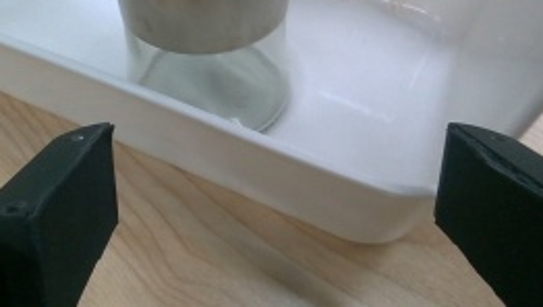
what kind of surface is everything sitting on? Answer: Light wood-grain surface
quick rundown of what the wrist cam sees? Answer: A white, round-cornered bin sits on a pale wooden surface, with a clear cylindrical container inside it that has a grey upper part and is cut off by the top of the frame. Two dark gripper fingers show at the left and right edges, with nothing held between them.
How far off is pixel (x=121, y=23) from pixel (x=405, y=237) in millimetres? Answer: roughly 155 millimeters
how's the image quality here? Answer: It's soft and low-res, with bright light and some glare on the white areas.
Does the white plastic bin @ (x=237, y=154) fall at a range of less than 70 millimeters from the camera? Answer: nope
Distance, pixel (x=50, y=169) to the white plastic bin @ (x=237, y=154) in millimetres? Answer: They're about 62 millimeters apart.
